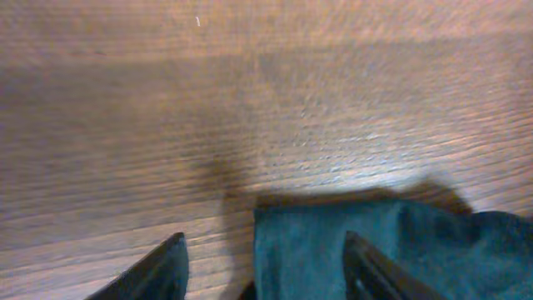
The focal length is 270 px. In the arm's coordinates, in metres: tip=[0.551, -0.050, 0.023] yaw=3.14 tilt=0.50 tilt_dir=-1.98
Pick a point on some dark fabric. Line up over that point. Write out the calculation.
Dark fabric: pixel (465, 253)
Spot straight below the gripper: (253, 227)
Offset right in the picture ≈ 0.097 m
Offset up in the picture ≈ -0.013 m
Picture right, in the arm's axes = (cos(yaw), sin(yaw)) = (cos(3.14), sin(3.14)) = (-1.000, 0.002)
Picture up, in the arm's axes = (-sin(yaw), cos(yaw)) = (-0.002, -1.000)
Move = offset right * picture right + offset up * picture up = 0.097 * (-1.000, 0.002) + (-0.013) * (-0.002, -1.000) = (-0.097, 0.013) m
Goal = tip + move = (0.551, -0.050) + (-0.097, 0.013) = (0.454, -0.037) m
Distance to move = sqrt((-0.097)^2 + 0.013^2) = 0.098 m
Lined up to begin with (within 0.02 m)? 0.098 >= 0.02, so no
